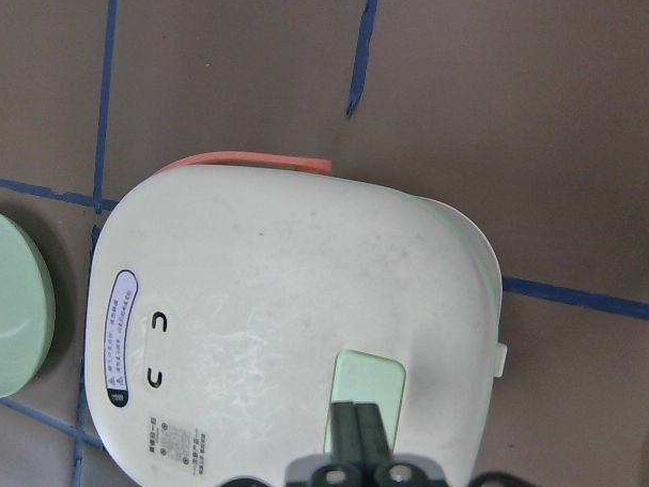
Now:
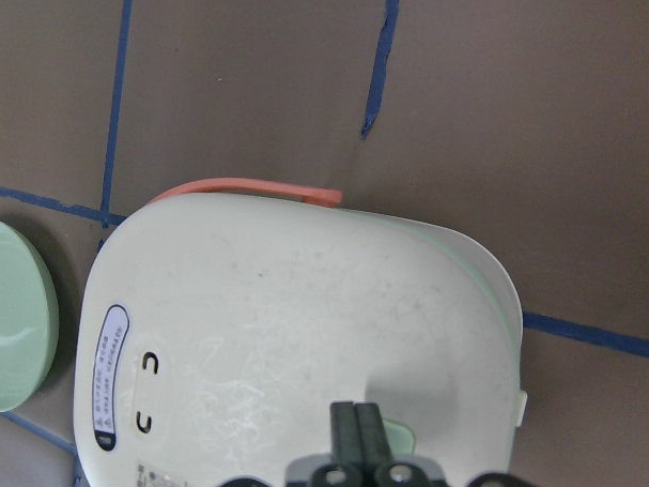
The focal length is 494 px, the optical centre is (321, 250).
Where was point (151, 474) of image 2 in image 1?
[163, 425]
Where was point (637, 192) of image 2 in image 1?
[604, 160]
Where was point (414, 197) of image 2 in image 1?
[398, 172]
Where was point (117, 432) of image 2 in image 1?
[129, 389]
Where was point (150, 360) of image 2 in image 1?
[159, 319]
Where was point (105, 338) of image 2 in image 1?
[115, 302]
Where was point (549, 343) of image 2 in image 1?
[526, 304]
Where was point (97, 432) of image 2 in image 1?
[110, 391]
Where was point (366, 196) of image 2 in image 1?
[352, 173]
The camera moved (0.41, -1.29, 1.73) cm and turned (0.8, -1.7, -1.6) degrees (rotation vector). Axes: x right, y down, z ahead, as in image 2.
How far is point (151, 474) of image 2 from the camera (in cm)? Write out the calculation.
Match in image 1: (163, 425)
Lens distortion: small
Corrected for the turn = (163, 425) rotated by (-0.8, 1.7, 1.6) degrees = (173, 427)
Shift in y = 427 - 474 = -47 px
Pixels from centre = 427 - 250 = 177 px
Depth = (focal length * move down - pixels from centre * move ahead) / shift = (494 * (-1.29) - 177 * 1.73) / (-47) = (-637.26 - 306.21) / (-47) = -943.47 / (-47) = 20.1 cm
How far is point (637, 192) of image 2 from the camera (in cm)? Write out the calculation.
Match in image 1: (604, 160)
Lens distortion: small
Corrected for the turn = (604, 160) rotated by (-0.8, 1.7, 1.6) degrees = (625, 174)
Shift in y = 174 - 192 = -18 px
Pixels from centre = 174 - 250 = -76 px
Depth = (focal length * move down - pixels from centre * move ahead) / shift = (494 * (-1.29) - (-76) * 1.73) / (-18) = (-637.26 - (-131.48)) / (-18) = -505.78 / (-18) = 28.1 cm
